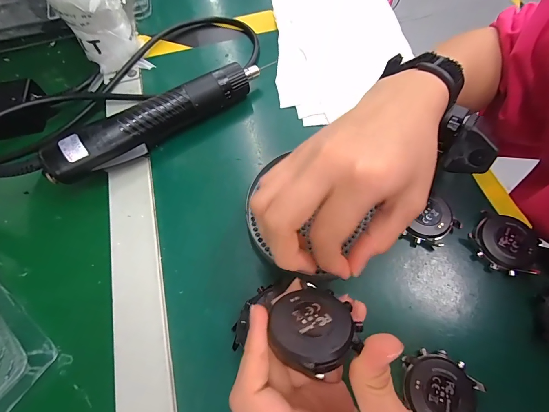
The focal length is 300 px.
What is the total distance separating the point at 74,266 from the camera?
262 mm

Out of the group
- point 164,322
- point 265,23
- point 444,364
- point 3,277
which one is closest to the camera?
point 444,364

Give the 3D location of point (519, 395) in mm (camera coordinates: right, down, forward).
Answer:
(178, 138, 220)

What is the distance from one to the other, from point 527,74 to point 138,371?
37.7 cm

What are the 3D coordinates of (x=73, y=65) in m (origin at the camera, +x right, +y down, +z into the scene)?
(-0.246, -0.171, 0.371)

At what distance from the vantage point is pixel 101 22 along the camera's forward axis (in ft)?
1.014

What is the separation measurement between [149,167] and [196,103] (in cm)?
7.7

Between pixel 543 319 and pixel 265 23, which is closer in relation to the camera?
pixel 543 319

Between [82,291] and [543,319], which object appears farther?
[82,291]

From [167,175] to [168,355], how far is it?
0.513ft

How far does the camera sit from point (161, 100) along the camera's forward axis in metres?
0.279

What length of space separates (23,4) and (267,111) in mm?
304

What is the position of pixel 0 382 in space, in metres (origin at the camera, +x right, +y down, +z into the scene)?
(-0.200, 0.129, 0.221)

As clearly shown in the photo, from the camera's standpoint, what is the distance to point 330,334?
0.486ft

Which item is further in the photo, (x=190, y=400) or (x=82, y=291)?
(x=82, y=291)

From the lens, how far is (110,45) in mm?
326

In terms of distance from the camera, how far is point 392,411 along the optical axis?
13.7cm

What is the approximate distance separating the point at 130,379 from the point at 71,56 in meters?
0.379

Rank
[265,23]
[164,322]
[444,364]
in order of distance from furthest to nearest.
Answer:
[265,23]
[164,322]
[444,364]

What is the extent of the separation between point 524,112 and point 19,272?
1.530ft

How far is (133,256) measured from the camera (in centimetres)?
25.3

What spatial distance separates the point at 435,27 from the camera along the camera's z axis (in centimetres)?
149.1

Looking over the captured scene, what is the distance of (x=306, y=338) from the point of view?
0.146 meters
